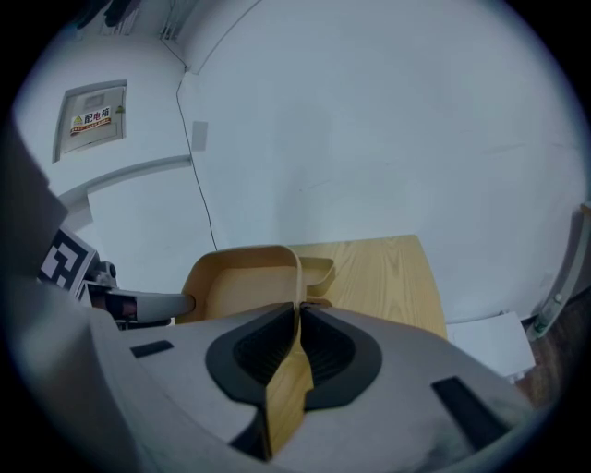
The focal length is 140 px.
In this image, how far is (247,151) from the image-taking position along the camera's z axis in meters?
0.587

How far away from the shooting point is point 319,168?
464mm

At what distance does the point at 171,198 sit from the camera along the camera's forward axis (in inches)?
24.84

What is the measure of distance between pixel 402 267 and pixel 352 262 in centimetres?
13.9

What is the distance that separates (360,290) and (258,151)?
655 mm

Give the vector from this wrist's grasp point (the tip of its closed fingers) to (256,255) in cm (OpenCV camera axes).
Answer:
(-4.2, -2.9, 5.5)

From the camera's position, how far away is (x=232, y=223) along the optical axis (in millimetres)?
883

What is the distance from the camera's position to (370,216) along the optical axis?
0.442m

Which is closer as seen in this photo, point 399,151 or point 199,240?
point 399,151

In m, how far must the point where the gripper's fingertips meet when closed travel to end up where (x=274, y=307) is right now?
0.014

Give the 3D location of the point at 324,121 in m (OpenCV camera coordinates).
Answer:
(0.091, -0.380, 0.382)

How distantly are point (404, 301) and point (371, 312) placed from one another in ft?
0.228

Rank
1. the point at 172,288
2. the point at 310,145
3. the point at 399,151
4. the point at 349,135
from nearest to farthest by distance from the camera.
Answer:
the point at 399,151 → the point at 349,135 → the point at 310,145 → the point at 172,288

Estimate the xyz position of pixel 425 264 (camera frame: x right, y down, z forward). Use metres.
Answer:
(0.310, 0.071, 0.263)

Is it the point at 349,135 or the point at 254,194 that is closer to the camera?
the point at 349,135

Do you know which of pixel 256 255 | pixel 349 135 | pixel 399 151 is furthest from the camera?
pixel 349 135

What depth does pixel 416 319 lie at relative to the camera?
173mm

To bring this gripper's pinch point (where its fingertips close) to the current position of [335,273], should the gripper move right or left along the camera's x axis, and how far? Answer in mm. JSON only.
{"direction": "right", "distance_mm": 115}

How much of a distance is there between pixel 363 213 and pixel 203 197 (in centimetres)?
91.1

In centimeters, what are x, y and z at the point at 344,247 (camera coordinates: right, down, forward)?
(17.4, 4.2, 49.0)

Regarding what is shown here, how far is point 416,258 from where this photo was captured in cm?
29.5

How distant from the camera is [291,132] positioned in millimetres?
452

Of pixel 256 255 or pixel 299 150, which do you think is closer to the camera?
pixel 256 255

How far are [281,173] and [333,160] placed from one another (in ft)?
0.742

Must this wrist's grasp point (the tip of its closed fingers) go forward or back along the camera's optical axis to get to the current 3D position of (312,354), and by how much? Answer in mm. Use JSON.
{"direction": "back", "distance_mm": 22}

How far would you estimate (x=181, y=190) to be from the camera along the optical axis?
67.7 centimetres

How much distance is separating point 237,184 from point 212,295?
2.246 ft
